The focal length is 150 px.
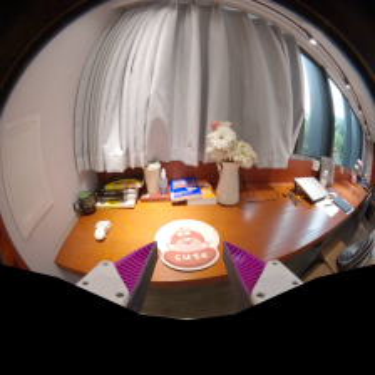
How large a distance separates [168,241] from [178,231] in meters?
0.063

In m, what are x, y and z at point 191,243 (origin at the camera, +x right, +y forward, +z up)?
(0.013, 0.477, -0.194)

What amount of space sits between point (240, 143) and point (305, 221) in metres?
0.524

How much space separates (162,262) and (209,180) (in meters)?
0.611

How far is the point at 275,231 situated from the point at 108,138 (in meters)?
0.822

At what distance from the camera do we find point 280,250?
41.8 centimetres

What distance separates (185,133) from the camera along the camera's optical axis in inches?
25.88

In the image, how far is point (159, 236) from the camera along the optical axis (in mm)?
505

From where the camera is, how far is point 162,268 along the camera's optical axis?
38.5 cm

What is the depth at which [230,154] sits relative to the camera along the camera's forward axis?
0.575 meters

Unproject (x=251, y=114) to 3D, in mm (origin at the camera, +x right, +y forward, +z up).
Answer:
(353, 680, 398)

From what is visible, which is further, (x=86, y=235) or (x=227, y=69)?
(x=227, y=69)

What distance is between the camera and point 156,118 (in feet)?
1.929

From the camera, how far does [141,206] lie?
0.691 meters

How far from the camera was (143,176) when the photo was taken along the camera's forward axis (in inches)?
31.13

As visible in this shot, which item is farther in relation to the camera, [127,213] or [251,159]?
[127,213]
